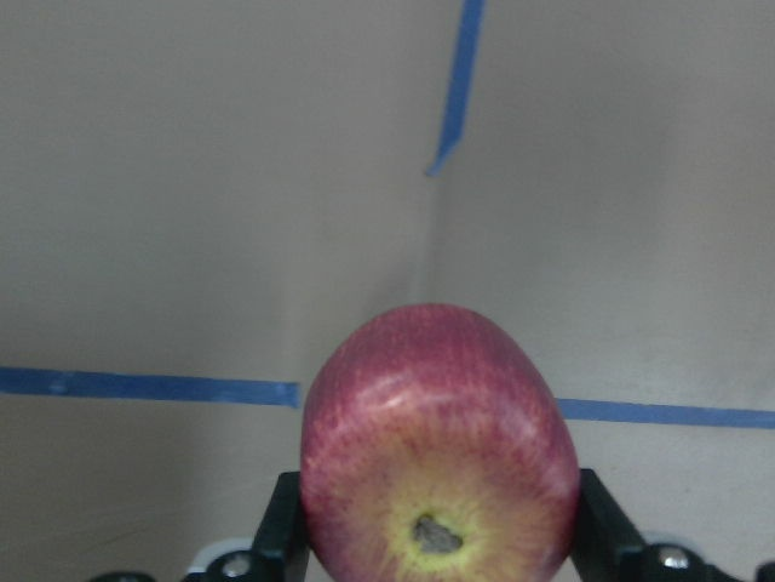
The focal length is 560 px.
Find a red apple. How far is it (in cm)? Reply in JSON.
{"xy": [440, 466], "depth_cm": 13.2}
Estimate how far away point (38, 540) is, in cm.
21.7
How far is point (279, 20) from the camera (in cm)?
22.0
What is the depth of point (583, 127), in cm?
25.8
